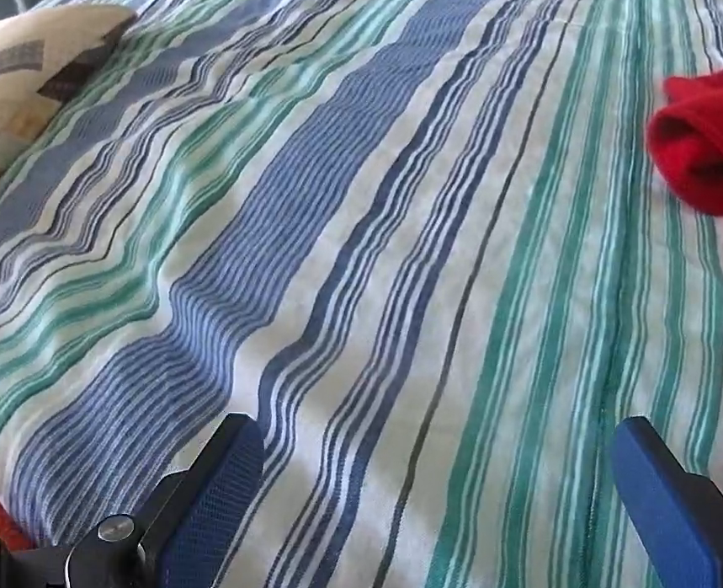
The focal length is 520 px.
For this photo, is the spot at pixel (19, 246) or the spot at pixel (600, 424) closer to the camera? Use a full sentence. Of the spot at pixel (19, 246) and the spot at pixel (600, 424), the camera is closer to the spot at pixel (600, 424).
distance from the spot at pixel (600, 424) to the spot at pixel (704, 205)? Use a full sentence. The straight-line distance between the spot at pixel (600, 424) and the spot at pixel (704, 205) is 13.6 centimeters.
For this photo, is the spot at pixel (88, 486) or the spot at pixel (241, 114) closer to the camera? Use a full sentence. From the camera's viewpoint, the closer of the spot at pixel (88, 486) and the spot at pixel (241, 114) is the spot at pixel (88, 486).
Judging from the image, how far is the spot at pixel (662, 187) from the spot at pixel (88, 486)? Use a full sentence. The spot at pixel (662, 187) and the spot at pixel (88, 486) are 28.2 centimeters apart.
